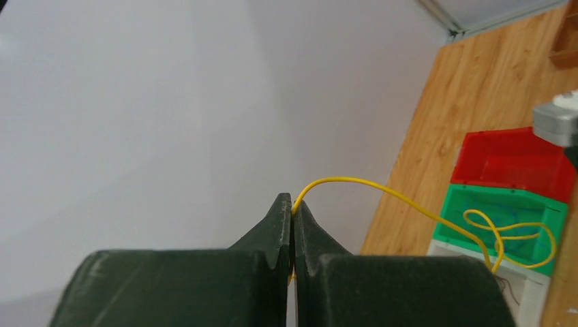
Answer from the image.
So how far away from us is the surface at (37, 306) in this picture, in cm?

roughly 54.7 cm

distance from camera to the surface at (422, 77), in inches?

roughly 36.0 in

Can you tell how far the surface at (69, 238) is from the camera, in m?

roughly 0.561 m

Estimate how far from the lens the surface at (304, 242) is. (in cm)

roughly 8.8 cm

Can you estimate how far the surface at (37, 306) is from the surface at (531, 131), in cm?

roughly 96.6 cm

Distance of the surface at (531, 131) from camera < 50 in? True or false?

true

